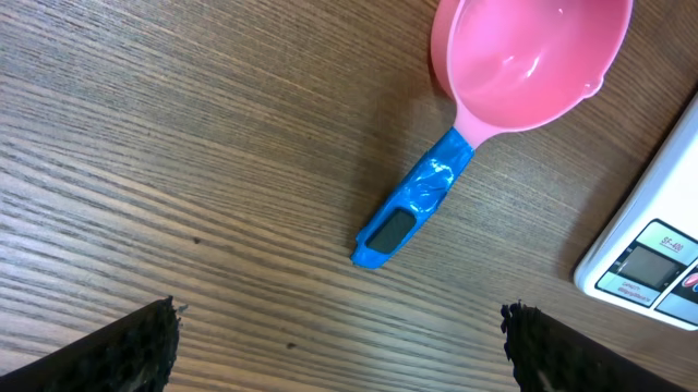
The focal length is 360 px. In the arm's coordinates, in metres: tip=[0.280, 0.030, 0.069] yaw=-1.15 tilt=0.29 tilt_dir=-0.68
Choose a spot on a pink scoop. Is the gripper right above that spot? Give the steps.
Pink scoop: at (525, 52)
Where the gripper would land: (303, 212)
Offset right in the image ≈ 0.105 m
Offset up in the image ≈ 0.075 m
Image right, in the arm's axes = (cos(yaw), sin(yaw)) = (cos(-1.15), sin(-1.15)) = (0.408, -0.913)
Image up, in the arm's axes = (-sin(yaw), cos(yaw)) = (0.913, 0.408)
Move = offset right * image right + offset up * image up = 0.105 * (0.408, -0.913) + 0.075 * (0.913, 0.408) = (0.111, -0.065) m
New position = tip + move = (0.280, 0.030) + (0.111, -0.065) = (0.391, -0.035) m
Length of the move = sqrt(0.111^2 + (-0.065)^2) = 0.129 m
Lined up (within 0.02 m)? 0.129 >= 0.02, so no
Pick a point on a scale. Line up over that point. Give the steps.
Scale: at (636, 272)
Where the gripper would land: (303, 212)
Offset right in the image ≈ 0.213 m
Offset up in the image ≈ -0.056 m
Image right, in the arm's axes = (cos(yaw), sin(yaw)) = (cos(-1.15), sin(-1.15)) = (0.408, -0.913)
Image up, in the arm's axes = (-sin(yaw), cos(yaw)) = (0.913, 0.408)
Move = offset right * image right + offset up * image up = 0.213 * (0.408, -0.913) + (-0.056) * (0.913, 0.408) = (0.036, -0.217) m
New position = tip + move = (0.280, 0.030) + (0.036, -0.217) = (0.316, -0.187) m
Length of the move = sqrt(0.036^2 + (-0.217)^2) = 0.220 m
Lined up to begin with (within 0.02 m)? 0.220 >= 0.02, so no
